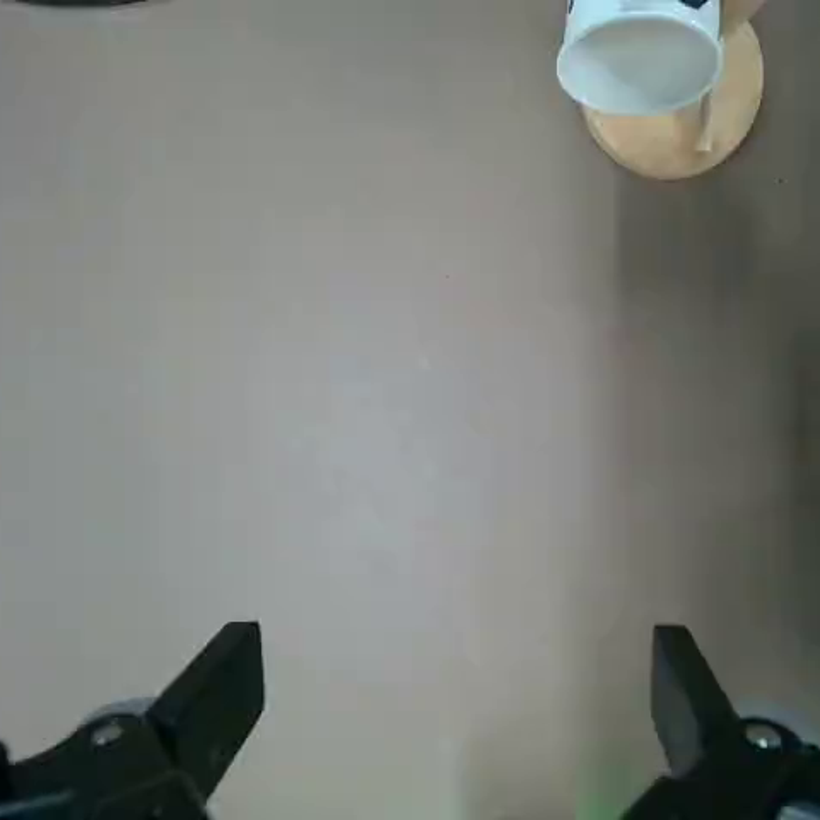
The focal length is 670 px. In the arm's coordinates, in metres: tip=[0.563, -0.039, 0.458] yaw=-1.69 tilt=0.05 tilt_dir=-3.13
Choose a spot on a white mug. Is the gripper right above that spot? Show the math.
White mug: pixel (636, 55)
Where the gripper would land: (492, 388)
Error right in the picture ≈ 0.084 m
Error up in the picture ≈ 0.209 m
Picture right, in the arm's axes = (cos(yaw), sin(yaw)) = (cos(-1.69), sin(-1.69)) = (-0.119, -0.993)
Picture up, in the arm's axes = (-sin(yaw), cos(yaw)) = (0.993, -0.119)
Move = error right × picture right + error up × picture up = 0.084 × (-0.119, -0.993) + 0.209 × (0.993, -0.119) = (0.198, -0.108) m
Goal = tip + move = (0.563, -0.039) + (0.198, -0.108) = (0.761, -0.147) m
Length of the move = √(0.198² + (-0.108)²) = 0.226 m
Lined up (within 0.02 m)? 0.226 ≥ 0.02, so no
